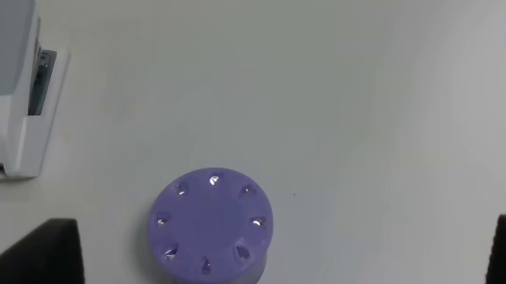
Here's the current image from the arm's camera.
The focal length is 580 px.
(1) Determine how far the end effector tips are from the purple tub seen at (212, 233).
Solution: 23.4 cm
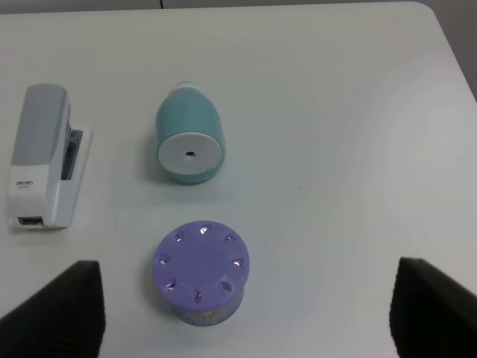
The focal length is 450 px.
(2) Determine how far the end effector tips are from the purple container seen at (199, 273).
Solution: 23.3 cm
